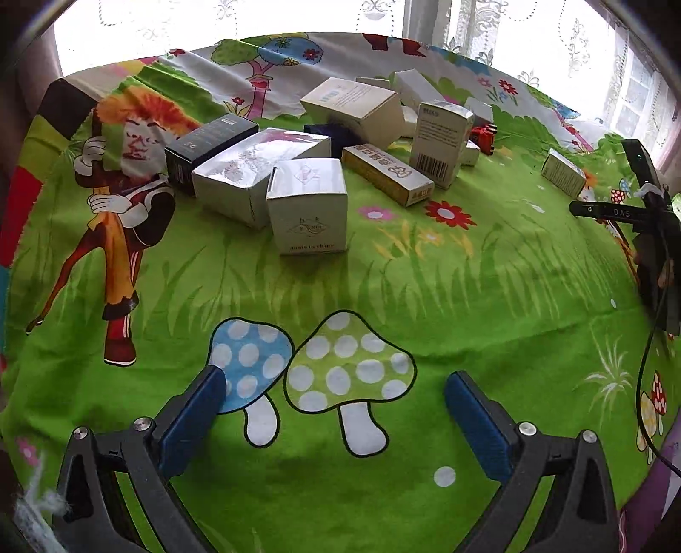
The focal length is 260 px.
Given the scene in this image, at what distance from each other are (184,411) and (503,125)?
0.51m

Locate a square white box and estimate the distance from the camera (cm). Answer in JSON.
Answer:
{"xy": [307, 206], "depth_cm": 12.5}

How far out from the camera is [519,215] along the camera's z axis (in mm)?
191

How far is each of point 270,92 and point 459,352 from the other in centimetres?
36.1

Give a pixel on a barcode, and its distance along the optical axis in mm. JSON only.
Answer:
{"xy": [433, 167], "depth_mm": 192}

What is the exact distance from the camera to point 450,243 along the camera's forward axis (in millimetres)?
162

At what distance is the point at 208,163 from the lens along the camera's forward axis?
6.22 inches

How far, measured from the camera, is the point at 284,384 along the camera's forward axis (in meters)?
0.11

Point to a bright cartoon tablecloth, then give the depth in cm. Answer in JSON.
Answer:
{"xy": [383, 289], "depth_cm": 13.8}

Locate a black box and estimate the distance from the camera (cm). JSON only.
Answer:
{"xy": [209, 147], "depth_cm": 16.8}

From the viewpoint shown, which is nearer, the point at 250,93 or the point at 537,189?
the point at 537,189

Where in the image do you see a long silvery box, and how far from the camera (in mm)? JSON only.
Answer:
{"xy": [256, 175], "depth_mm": 145}

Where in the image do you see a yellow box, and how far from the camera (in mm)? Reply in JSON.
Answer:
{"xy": [387, 175], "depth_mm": 179}

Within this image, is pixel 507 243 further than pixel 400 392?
Yes

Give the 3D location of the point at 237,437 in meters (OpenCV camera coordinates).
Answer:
(-0.040, 0.058, 0.089)

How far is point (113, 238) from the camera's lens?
12.9cm

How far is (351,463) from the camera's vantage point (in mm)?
88

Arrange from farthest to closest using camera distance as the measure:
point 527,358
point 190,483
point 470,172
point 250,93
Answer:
point 250,93, point 470,172, point 527,358, point 190,483

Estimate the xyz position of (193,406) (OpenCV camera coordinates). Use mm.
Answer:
(-52, 41, 79)

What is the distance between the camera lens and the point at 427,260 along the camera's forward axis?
153 millimetres

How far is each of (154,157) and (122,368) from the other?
0.591ft

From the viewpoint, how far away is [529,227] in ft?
0.60

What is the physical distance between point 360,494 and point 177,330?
12.0cm
